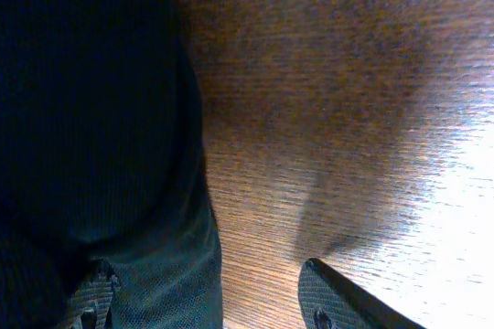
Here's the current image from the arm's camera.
### Are my finger tips less than 4 centimeters off from the navy garment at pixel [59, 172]?
no

